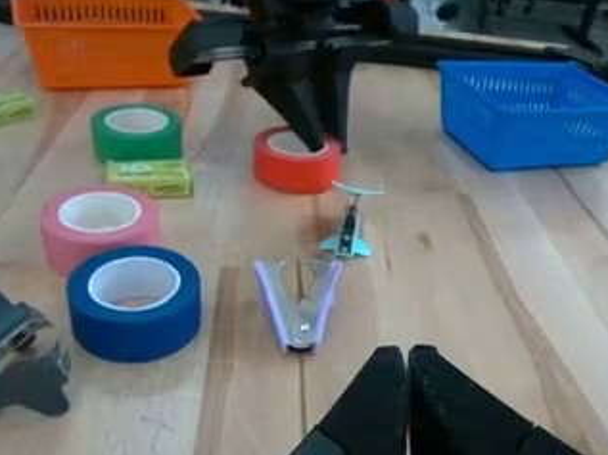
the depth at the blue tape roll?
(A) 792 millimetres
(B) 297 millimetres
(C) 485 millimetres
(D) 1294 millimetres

B

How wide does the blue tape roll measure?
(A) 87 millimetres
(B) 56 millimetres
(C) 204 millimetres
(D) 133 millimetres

B

